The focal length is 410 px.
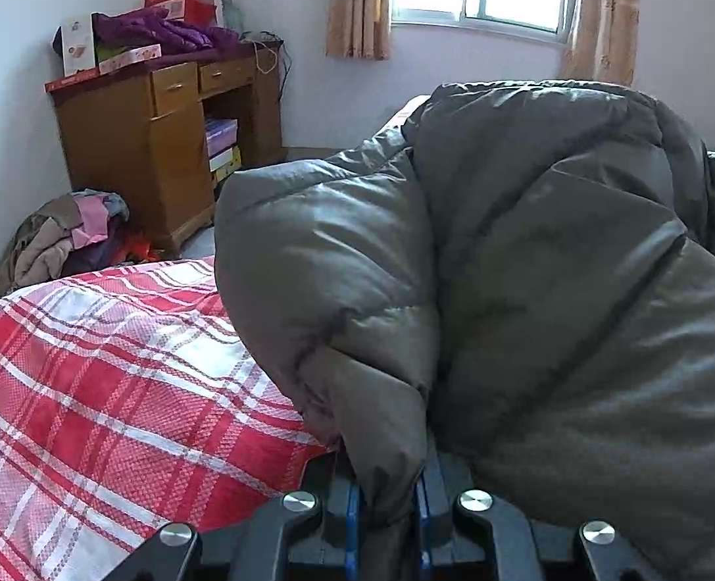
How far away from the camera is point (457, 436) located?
11.1 centimetres

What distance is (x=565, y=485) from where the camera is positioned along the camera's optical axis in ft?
0.290

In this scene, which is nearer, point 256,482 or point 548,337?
point 548,337

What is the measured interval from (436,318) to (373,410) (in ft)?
0.125

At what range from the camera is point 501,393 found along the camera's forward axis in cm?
10.8

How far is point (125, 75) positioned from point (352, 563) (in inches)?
62.55

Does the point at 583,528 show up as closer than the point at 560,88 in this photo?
Yes

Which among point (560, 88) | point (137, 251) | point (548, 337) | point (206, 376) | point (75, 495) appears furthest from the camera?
point (137, 251)

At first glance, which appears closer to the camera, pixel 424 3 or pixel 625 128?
pixel 625 128

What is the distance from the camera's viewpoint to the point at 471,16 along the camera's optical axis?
5.855 feet

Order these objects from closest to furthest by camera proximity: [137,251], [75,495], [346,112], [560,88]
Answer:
[560,88]
[75,495]
[137,251]
[346,112]

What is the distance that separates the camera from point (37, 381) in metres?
0.209

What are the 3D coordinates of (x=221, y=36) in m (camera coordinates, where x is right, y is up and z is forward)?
(-0.607, 1.119, 1.454)

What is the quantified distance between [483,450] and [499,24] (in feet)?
7.588

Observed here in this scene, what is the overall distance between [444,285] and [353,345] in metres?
0.039

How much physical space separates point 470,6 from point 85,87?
1.912 meters

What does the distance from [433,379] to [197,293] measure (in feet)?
0.922

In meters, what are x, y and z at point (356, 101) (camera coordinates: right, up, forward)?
(-0.019, 1.081, 2.132)

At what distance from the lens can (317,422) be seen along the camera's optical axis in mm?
109

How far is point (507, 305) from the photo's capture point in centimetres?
11.4

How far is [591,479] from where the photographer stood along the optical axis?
0.085 meters

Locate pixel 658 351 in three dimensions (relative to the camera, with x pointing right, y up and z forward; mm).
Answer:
(83, -16, 89)

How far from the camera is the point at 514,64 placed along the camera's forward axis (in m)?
1.814
